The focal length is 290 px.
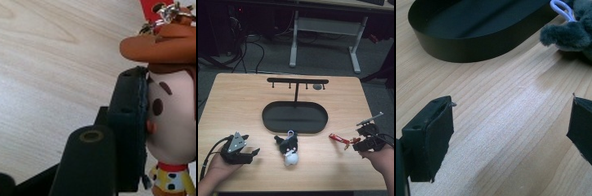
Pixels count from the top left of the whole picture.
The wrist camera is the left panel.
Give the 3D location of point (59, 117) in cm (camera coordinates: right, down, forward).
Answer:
(-2.6, 1.4, 21.7)

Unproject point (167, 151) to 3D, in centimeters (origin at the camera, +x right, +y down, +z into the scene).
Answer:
(2.2, 1.7, 8.9)

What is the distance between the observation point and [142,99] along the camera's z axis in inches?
3.53

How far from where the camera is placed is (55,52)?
21.4 centimetres

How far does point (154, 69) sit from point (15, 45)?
149mm

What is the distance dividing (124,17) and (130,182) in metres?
0.15

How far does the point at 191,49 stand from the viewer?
0.275ft

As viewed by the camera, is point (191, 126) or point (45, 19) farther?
point (45, 19)

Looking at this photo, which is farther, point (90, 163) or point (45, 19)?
point (45, 19)

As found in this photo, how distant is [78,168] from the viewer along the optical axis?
64mm

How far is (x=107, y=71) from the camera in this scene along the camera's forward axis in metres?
0.21

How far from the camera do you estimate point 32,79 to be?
0.22 metres

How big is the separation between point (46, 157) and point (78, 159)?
0.16 meters

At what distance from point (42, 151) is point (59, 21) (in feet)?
0.31

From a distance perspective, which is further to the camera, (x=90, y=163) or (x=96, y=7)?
(x=96, y=7)

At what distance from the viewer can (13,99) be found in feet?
0.73

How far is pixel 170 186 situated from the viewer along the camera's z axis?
9.0 cm
